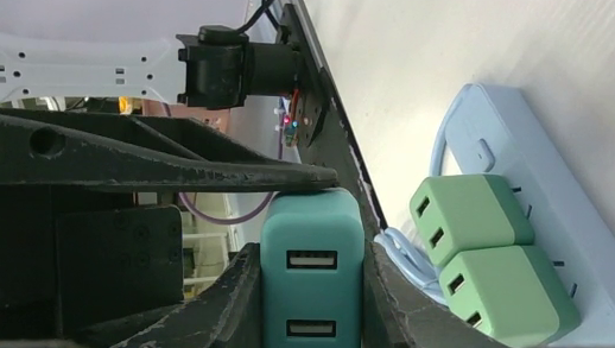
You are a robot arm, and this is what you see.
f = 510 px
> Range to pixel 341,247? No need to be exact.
0.12m
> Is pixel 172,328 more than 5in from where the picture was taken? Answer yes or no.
No
